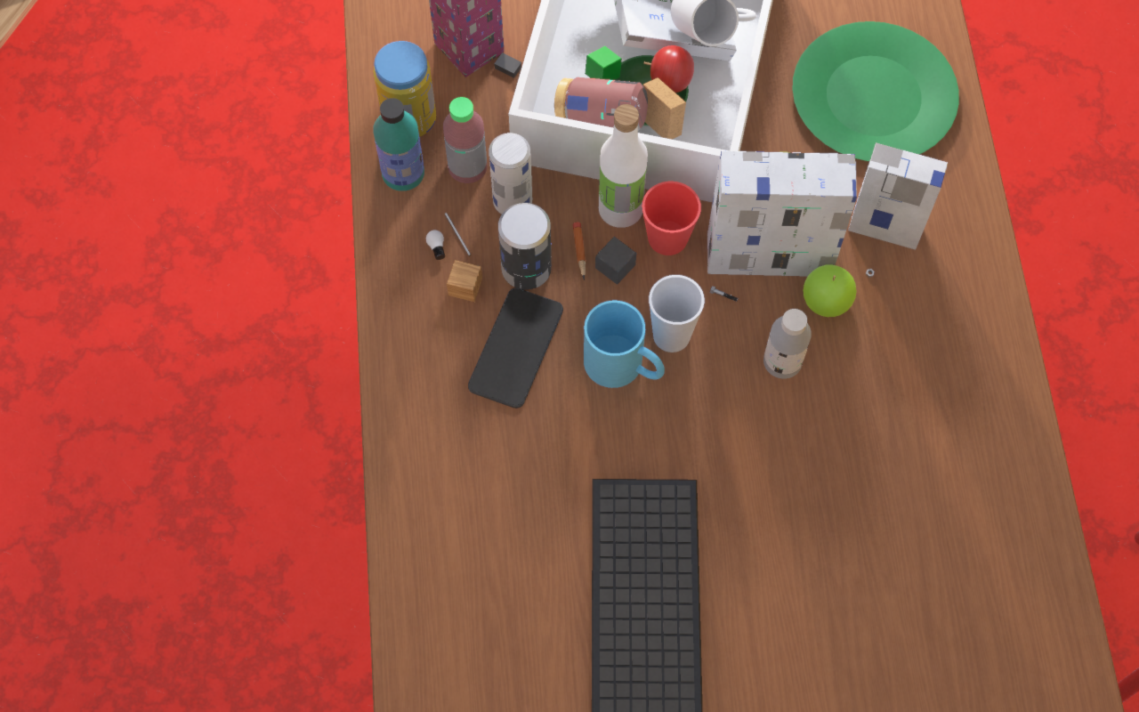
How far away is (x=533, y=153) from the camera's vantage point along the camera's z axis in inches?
86.58

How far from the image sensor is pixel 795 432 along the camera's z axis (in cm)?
207.1

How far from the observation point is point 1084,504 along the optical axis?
299.2 centimetres

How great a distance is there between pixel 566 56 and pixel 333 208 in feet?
3.48

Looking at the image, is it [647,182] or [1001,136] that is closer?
[647,182]

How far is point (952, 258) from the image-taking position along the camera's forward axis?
2.17m

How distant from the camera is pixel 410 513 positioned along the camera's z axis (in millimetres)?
2026

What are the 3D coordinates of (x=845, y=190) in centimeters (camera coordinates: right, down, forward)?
(33.2, -19.9, 196.9)

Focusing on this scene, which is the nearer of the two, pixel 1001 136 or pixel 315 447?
pixel 315 447

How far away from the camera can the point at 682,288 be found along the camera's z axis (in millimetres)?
2062

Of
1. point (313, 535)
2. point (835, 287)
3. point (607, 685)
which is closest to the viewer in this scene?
point (607, 685)

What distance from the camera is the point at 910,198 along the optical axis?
206.9 centimetres

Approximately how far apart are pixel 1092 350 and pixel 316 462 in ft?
4.86

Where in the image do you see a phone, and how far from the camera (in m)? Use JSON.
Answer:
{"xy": [515, 348], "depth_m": 2.109}

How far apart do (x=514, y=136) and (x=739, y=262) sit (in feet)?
1.09

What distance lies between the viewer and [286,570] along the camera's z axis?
2939mm

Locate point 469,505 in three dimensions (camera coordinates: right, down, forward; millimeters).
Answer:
(-124, 186, 2030)

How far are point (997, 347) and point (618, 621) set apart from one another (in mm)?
617

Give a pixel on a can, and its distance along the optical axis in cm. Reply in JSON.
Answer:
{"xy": [510, 171], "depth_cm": 208.3}
